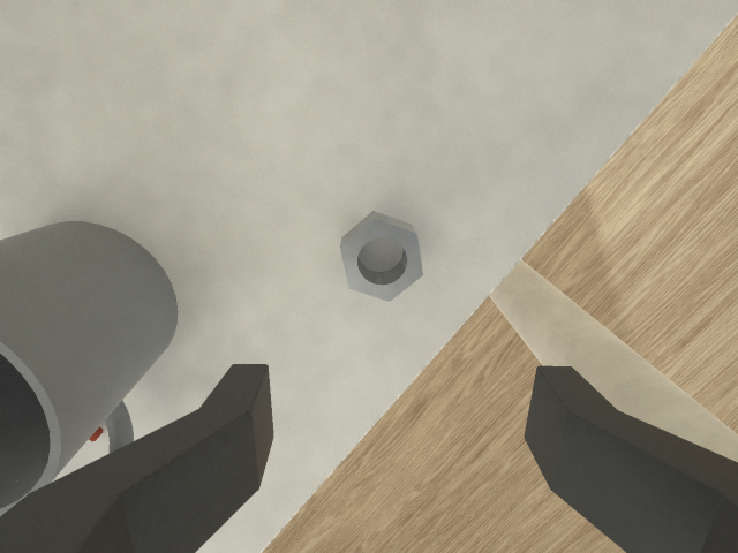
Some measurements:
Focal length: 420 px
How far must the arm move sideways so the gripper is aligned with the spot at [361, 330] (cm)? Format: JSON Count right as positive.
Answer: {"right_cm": -1.0}
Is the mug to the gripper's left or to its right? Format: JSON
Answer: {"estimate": "left"}
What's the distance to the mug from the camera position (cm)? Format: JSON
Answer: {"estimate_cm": 12.9}
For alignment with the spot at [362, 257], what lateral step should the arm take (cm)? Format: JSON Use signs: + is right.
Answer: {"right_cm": -0.9}
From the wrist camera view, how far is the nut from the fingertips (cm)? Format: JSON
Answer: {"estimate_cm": 8.9}
